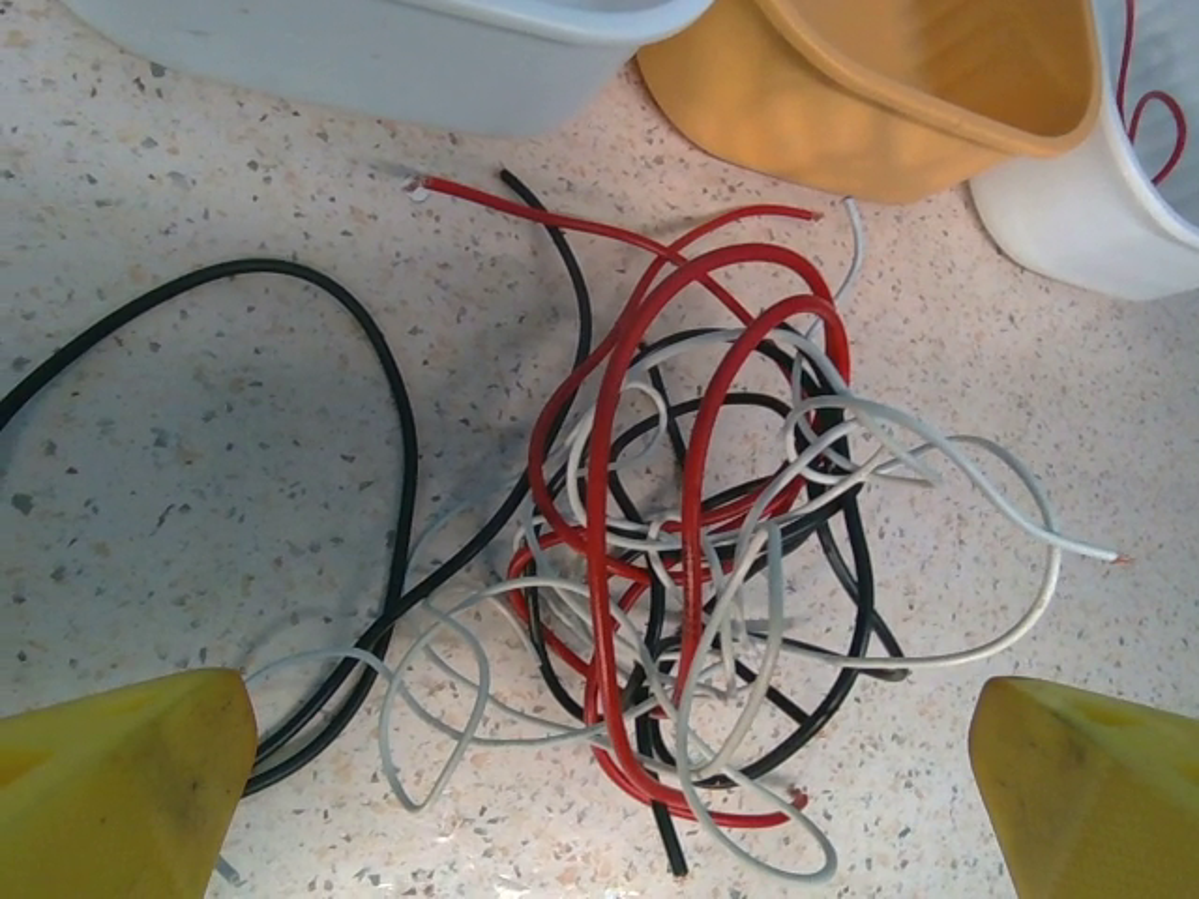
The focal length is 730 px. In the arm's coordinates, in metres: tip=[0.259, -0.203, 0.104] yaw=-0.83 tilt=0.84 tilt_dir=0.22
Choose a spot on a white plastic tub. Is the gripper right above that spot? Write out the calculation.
White plastic tub: at (489, 66)
Going straight down, the gripper lands at: (418, 669)
Gap right in the picture ≈ -0.006 m (measured in the arm's xy plane; from this camera angle, the point appears right of the landing spot)
Gap up in the picture ≈ 0.129 m
Picture right, in the arm's axes = (cos(yaw), sin(yaw)) = (cos(-0.83), sin(-0.83)) = (0.675, -0.738)
Picture up, in the arm's axes = (-sin(yaw), cos(yaw)) = (0.738, 0.675)
Move = gap right × picture right + gap up × picture up = -0.006 × (0.675, -0.738) + 0.129 × (0.738, 0.675) = (0.091, 0.092) m
Goal = tip + move = (0.259, -0.203) + (0.091, 0.092) = (0.350, -0.111) m
Length of the move = √(0.091² + 0.092²) = 0.129 m
Lined up (within 0.02 m)? 0.129 ≥ 0.02, so no
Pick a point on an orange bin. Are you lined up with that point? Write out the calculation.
Orange bin: at (885, 102)
Going straight down, the gripper lands at: (418, 669)
Gap right in the picture ≈ 0.096 m
Gap up in the picture ≈ 0.147 m
Picture right, in the arm's axes = (cos(yaw), sin(yaw)) = (cos(-0.83), sin(-0.83)) = (0.675, -0.738)
Picture up, in the arm's axes = (-sin(yaw), cos(yaw)) = (0.738, 0.675)
Move = gap right × picture right + gap up × picture up = 0.096 × (0.675, -0.738) + 0.147 × (0.738, 0.675) = (0.173, 0.028) m
Goal = tip + move = (0.259, -0.203) + (0.173, 0.028) = (0.432, -0.175) m
Length of the move = √(0.173² + 0.028²) = 0.175 m
Lined up (within 0.02 m)? 0.175 ≥ 0.02, so no
